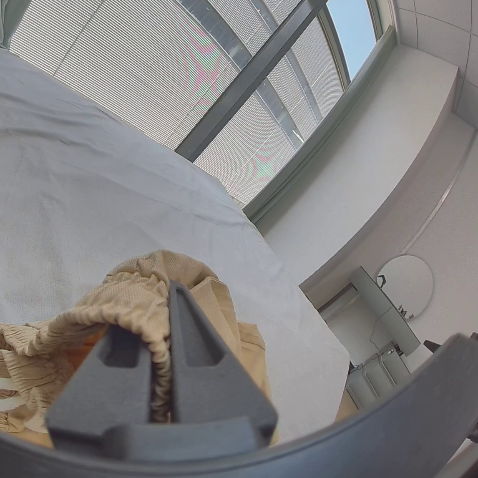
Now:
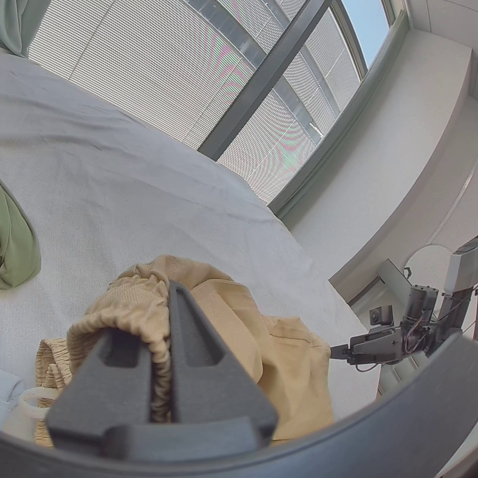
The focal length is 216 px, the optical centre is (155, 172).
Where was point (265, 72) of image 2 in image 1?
[248, 76]
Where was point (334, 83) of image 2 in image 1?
[320, 92]
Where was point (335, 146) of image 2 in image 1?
[312, 154]
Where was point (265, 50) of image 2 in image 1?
[252, 55]
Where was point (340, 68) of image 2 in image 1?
[326, 77]
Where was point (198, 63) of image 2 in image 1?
[179, 64]
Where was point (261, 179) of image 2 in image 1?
[240, 181]
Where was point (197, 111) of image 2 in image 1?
[176, 112]
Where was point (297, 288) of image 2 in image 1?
[260, 291]
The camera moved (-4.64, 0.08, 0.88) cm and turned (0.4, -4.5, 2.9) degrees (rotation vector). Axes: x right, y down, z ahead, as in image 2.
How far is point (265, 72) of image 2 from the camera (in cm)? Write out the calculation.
Same point in image 1: (248, 76)
Lens distortion: too large to triangulate
Depth ~ 128.8 cm
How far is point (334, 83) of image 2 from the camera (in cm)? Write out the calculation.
Same point in image 1: (320, 92)
Lens distortion: too large to triangulate
Depth ~ 147.0 cm
